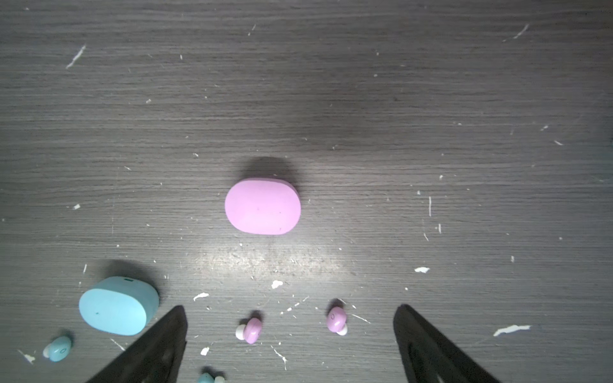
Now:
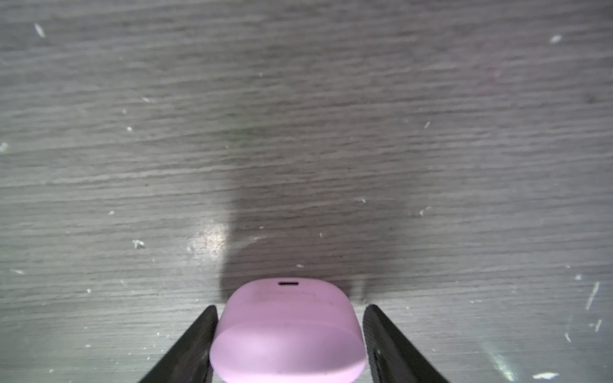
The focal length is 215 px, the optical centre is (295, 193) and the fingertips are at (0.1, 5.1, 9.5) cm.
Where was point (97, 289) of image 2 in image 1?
[166, 182]
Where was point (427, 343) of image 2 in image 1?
[346, 236]
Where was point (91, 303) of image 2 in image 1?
[160, 192]
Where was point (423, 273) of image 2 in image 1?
[337, 184]
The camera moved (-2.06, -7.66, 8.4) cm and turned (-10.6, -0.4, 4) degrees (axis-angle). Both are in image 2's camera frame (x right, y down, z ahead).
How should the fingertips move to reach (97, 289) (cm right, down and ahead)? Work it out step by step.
Same point in image 1: (166, 182)
Lens distortion: small
With the camera's turn undone = (166, 182) rotated by (10.6, 0.4, -4) degrees = (163, 151)
Shift in y = 151 - 289 = -138 px
Pixels from centre = 151 - 193 = -42 px
Depth = (focal length * move down - pixels from centre * move ahead) / shift = (215 * (-7.66) - (-42) * 8.4) / (-138) = (-1646.9 - (-352.8)) / (-138) = -1294.1 / (-138) = 9.4 cm
Right of the camera ≈ -8.7 cm
Down from the camera ≈ 3.9 cm
From the fingertips = (right, down, depth) - fingertips = (-8.7, 3.9, 9.4) - (0.1, 5.1, 9.5) = (-8.8, -1.2, -0.1) cm
Would the fingertips close on that exact spot? no
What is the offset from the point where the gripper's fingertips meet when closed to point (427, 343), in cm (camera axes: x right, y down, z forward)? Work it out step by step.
Same point in image 1: (346, 236)
Lens distortion: small
With the camera's turn undone = (346, 236) rotated by (10.6, 0.4, -4) degrees = (348, 192)
Shift in y = 192 - 343 = -151 px
Pixels from centre = 192 - 193 = -1 px
Depth = (focal length * move down - pixels from centre * move ahead) / shift = (215 * (-7.66) - (-1) * 8.4) / (-151) = (-1646.9 - (-8.4)) / (-151) = -1638.5 / (-151) = 10.9 cm
Right of the camera ≈ 6.8 cm
Down from the camera ≈ 7.1 cm
From the fingertips = (right, down, depth) - fingertips = (6.8, 7.1, 10.9) - (0.1, 5.1, 9.5) = (6.7, 2.0, 1.4) cm
Would the fingertips close on that exact spot? no
